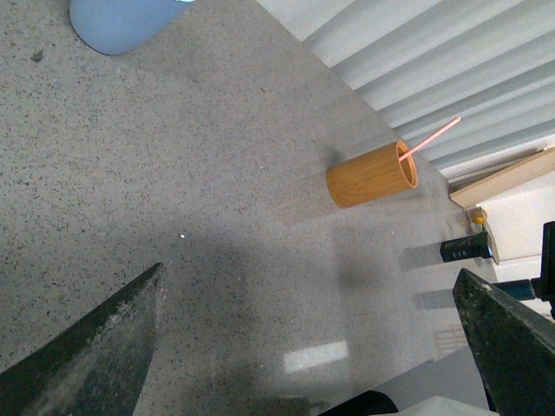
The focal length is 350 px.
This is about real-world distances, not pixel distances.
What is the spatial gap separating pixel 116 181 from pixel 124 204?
0.067ft

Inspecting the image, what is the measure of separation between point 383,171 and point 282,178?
0.159 metres

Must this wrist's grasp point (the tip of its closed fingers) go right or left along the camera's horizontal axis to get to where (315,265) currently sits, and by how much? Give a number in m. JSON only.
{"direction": "right", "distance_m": 0.045}

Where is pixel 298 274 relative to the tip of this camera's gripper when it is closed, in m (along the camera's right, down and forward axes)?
(0.019, 0.062, 0.355)

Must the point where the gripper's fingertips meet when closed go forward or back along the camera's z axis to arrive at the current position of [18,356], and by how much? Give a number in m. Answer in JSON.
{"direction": "forward", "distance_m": 0.107}

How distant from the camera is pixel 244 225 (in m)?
0.401

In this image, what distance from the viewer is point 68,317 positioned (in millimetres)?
236

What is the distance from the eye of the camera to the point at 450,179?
4.715ft

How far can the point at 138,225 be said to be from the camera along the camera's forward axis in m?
0.296

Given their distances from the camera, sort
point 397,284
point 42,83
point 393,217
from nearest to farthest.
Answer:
point 42,83, point 397,284, point 393,217

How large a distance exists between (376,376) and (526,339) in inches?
20.90

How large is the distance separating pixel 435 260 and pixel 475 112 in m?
0.428

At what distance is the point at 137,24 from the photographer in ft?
0.910

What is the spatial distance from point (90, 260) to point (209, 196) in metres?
0.142

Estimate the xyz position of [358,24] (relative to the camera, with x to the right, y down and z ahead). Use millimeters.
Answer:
(154, -354, 645)

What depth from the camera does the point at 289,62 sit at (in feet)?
1.995

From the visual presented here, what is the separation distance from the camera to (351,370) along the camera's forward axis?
0.492 metres

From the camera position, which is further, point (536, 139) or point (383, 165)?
point (536, 139)

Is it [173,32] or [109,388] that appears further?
[173,32]

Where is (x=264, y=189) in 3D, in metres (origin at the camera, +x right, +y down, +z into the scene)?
(-0.016, -0.031, 0.450)

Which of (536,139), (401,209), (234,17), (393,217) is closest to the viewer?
(234,17)

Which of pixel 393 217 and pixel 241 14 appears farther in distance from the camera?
pixel 393 217

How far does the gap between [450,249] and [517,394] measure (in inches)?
41.92

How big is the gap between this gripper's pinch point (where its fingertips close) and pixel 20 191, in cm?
23.1

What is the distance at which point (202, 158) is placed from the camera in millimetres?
378

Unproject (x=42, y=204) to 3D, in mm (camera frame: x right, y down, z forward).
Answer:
(-166, -6, 242)

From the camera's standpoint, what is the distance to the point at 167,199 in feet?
1.076
